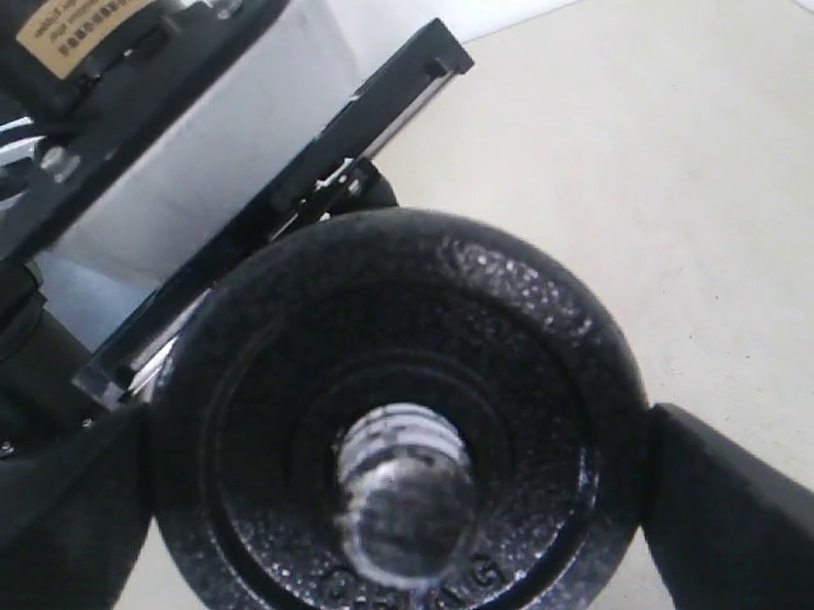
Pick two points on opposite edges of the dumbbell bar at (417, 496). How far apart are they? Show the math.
True size ≈ 1.8 cm
Opposite edges: (339, 495), (478, 498)
Size in the image = √((478 − 339)² + (498 − 495)²) = 139 px
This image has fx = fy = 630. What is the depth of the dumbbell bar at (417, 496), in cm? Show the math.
Depth = focal length × true size ÷ size in the image = 630 × 1.8 ÷ 139 = 8.2 cm
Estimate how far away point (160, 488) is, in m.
0.095
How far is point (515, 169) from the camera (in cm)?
61.2
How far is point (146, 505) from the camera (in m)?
0.098
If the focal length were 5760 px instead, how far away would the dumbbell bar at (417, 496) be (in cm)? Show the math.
Depth = focal length × true size ÷ size in the image = 5760 × 1.8 ÷ 139 = 74.6 cm
